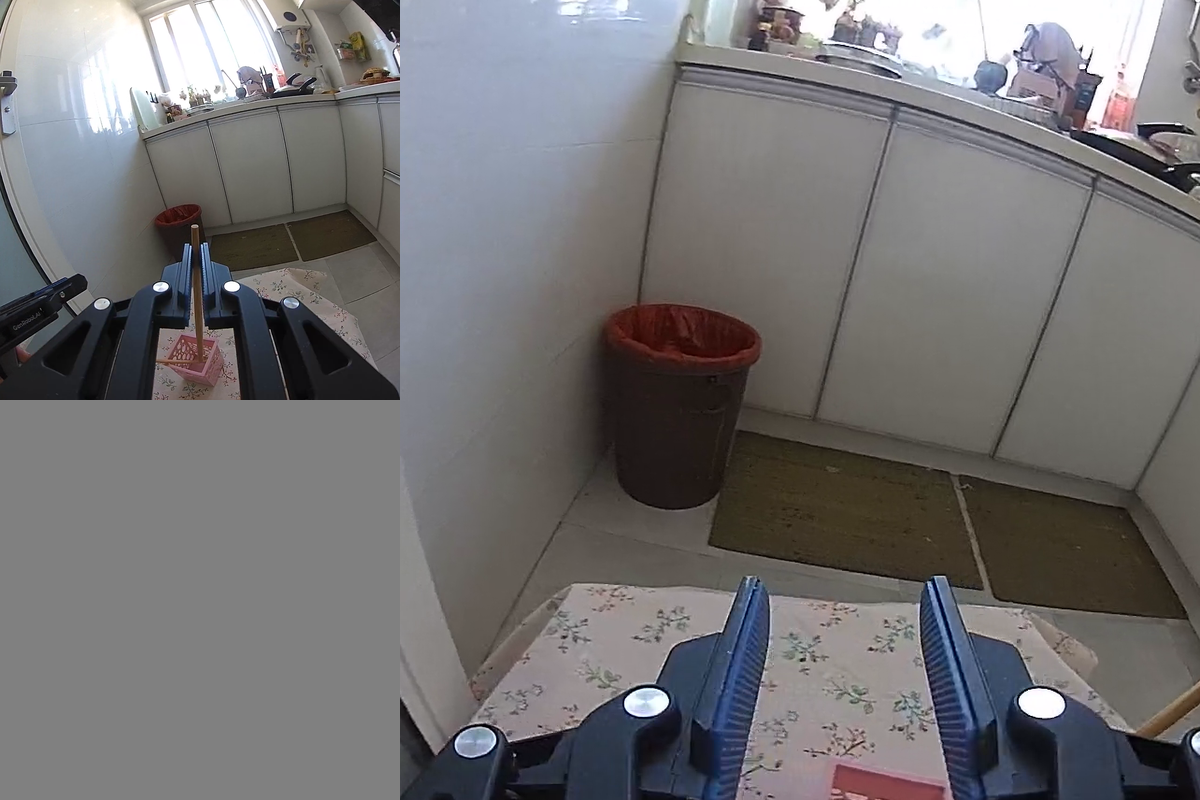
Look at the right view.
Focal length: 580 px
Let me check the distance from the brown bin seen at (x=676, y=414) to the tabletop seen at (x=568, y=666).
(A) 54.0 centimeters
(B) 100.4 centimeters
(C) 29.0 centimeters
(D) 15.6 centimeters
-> (A)
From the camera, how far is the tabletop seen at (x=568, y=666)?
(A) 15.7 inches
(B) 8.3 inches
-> (A)
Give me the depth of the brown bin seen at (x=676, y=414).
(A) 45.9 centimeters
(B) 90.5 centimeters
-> (B)
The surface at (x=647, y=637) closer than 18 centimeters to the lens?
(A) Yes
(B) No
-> (B)
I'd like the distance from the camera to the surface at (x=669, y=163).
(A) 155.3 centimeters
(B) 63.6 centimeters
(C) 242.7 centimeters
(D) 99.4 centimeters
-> (D)
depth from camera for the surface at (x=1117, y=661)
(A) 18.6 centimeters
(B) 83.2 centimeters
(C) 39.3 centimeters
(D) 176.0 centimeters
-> (B)
